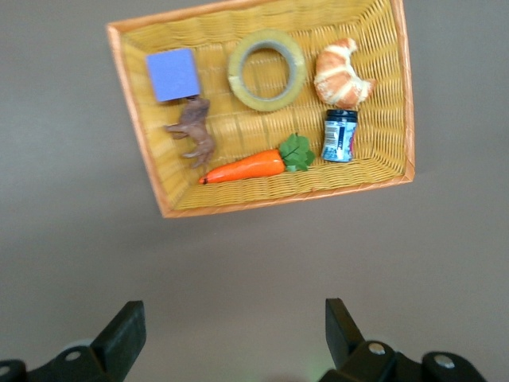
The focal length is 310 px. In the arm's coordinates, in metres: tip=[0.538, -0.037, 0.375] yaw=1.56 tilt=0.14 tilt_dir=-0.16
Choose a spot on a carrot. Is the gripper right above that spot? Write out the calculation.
Carrot: pixel (252, 166)
Going straight down, the gripper lands at: (252, 174)
Gap right in the picture ≈ 0.002 m
Gap up in the picture ≈ 0.014 m
Picture right, in the arm's axes = (cos(yaw), sin(yaw)) = (cos(1.56), sin(1.56)) = (0.011, 1.000)
Picture up, in the arm's axes = (-sin(yaw), cos(yaw)) = (-1.000, 0.011)
Move = gap right × picture right + gap up × picture up = 0.002 × (0.011, 1.000) + 0.014 × (-1.000, 0.011) = (-0.014, 0.002) m
Target = tip + move = (0.538, -0.037) + (-0.014, 0.002) = (0.524, -0.035) m
Length of the move = √((-0.014)² + 0.002²) = 0.014 m
Lined up (within 0.02 m)? 0.014 < 0.02, so yes
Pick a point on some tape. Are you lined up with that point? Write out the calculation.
Tape: pixel (267, 70)
Going straight down, the gripper lands at: (252, 174)
Gap right in the picture ≈ 0.026 m
Gap up in the picture ≈ 0.161 m
Picture right, in the arm's axes = (cos(yaw), sin(yaw)) = (cos(1.56), sin(1.56)) = (0.011, 1.000)
Picture up, in the arm's axes = (-sin(yaw), cos(yaw)) = (-1.000, 0.011)
Move = gap right × picture right + gap up × picture up = 0.026 × (0.011, 1.000) + 0.161 × (-1.000, 0.011) = (-0.161, 0.028) m
Target = tip + move = (0.538, -0.037) + (-0.161, 0.028) = (0.377, -0.009) m
Length of the move = √((-0.161)² + 0.028²) = 0.163 m
Lined up (within 0.02 m)? 0.163 ≥ 0.02, so no
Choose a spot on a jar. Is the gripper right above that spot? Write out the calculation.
Jar: pixel (340, 135)
Going straight down, the gripper lands at: (252, 174)
Gap right in the picture ≈ 0.134 m
Gap up in the picture ≈ 0.063 m
Picture right, in the arm's axes = (cos(yaw), sin(yaw)) = (cos(1.56), sin(1.56)) = (0.011, 1.000)
Picture up, in the arm's axes = (-sin(yaw), cos(yaw)) = (-1.000, 0.011)
Move = gap right × picture right + gap up × picture up = 0.134 × (0.011, 1.000) + 0.063 × (-1.000, 0.011) = (-0.062, 0.135) m
Target = tip + move = (0.538, -0.037) + (-0.062, 0.135) = (0.476, 0.098) m
Length of the move = √((-0.062)² + 0.135²) = 0.149 m
Lined up (within 0.02 m)? 0.149 ≥ 0.02, so no
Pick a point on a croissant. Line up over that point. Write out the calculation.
Croissant: pixel (342, 75)
Going straight down, the gripper lands at: (252, 174)
Gap right in the picture ≈ 0.131 m
Gap up in the picture ≈ 0.148 m
Picture right, in the arm's axes = (cos(yaw), sin(yaw)) = (cos(1.56), sin(1.56)) = (0.011, 1.000)
Picture up, in the arm's axes = (-sin(yaw), cos(yaw)) = (-1.000, 0.011)
Move = gap right × picture right + gap up × picture up = 0.131 × (0.011, 1.000) + 0.148 × (-1.000, 0.011) = (-0.147, 0.133) m
Target = tip + move = (0.538, -0.037) + (-0.147, 0.133) = (0.391, 0.096) m
Length of the move = √((-0.147)² + 0.133²) = 0.198 m
Lined up to begin with (within 0.02 m)? 0.198 ≥ 0.02, so no
